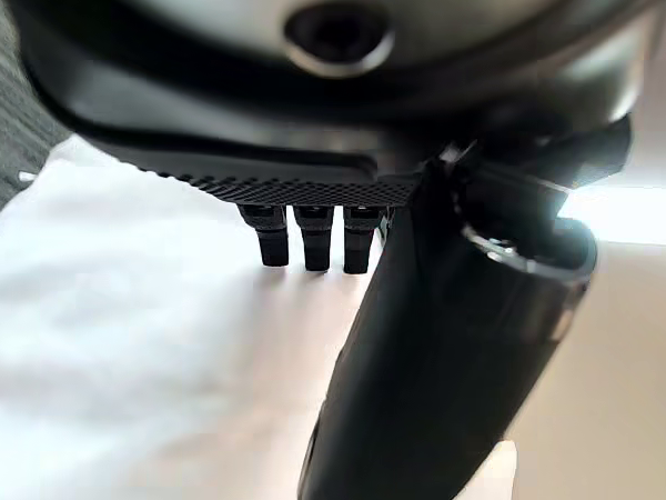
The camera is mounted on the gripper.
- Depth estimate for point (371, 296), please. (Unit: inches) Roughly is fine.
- ~3 in.
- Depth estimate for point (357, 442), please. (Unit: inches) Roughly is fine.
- ~3 in.
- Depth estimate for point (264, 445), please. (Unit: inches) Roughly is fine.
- ~7 in.
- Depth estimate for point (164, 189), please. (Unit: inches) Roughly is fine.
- ~9 in.
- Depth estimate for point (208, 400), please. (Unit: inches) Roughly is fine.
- ~7 in.
